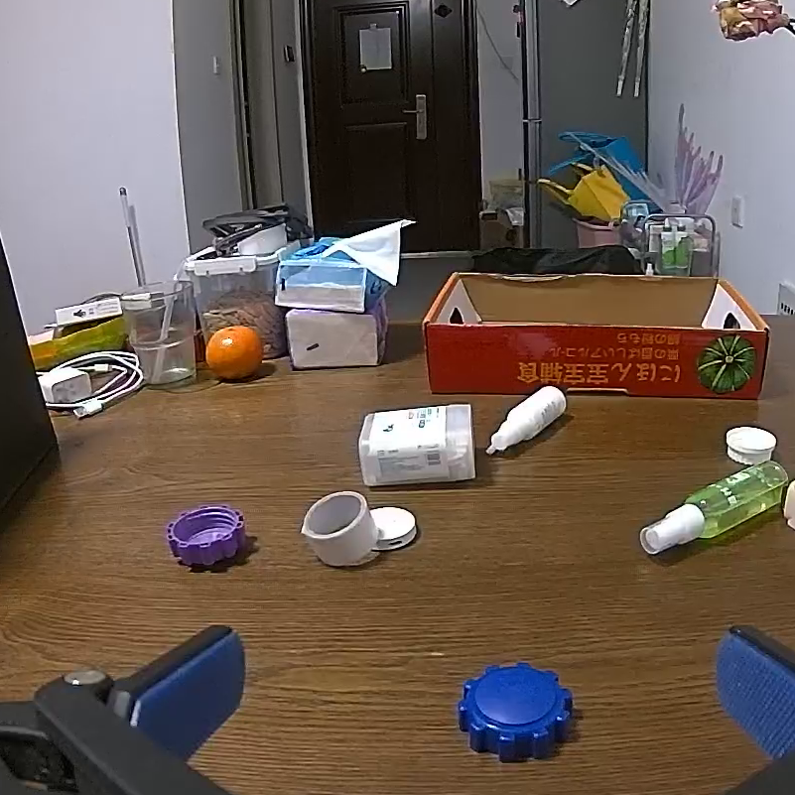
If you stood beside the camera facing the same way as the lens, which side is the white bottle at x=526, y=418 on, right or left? right
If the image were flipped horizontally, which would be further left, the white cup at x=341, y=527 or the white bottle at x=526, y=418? the white bottle
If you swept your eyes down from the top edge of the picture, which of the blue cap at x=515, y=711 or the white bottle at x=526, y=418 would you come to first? the white bottle
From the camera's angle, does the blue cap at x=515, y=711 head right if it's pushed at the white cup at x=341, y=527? no
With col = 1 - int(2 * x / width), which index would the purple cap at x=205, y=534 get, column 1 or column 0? column 1
